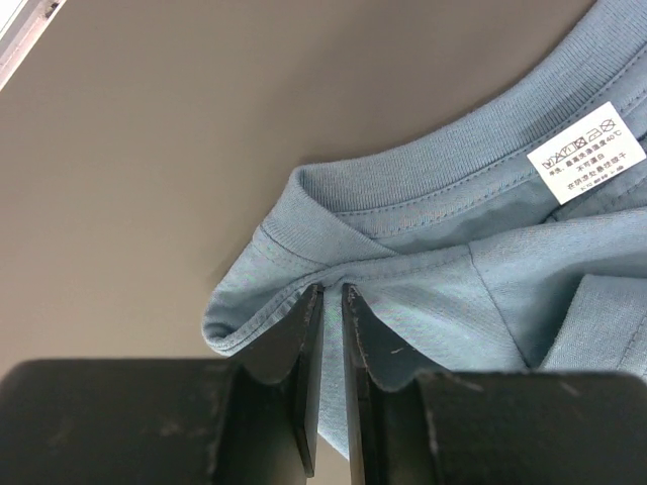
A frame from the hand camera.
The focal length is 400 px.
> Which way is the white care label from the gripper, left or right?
right
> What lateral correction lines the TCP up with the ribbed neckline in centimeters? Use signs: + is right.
+3.7
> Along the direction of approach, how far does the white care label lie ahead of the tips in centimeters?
1.4
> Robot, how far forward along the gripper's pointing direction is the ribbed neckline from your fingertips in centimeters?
2.1
